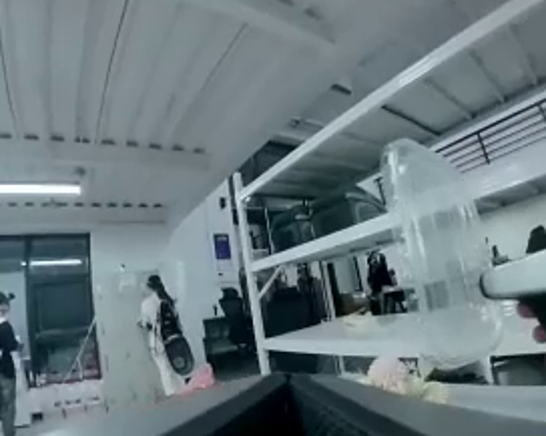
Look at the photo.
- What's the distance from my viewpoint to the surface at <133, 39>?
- 1.73 meters.
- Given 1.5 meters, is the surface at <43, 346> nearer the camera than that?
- No.
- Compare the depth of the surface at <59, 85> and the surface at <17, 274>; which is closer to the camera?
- The surface at <59, 85>.
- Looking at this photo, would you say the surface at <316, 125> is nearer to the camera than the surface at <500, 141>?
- No.
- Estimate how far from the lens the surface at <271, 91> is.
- 2.51 meters.
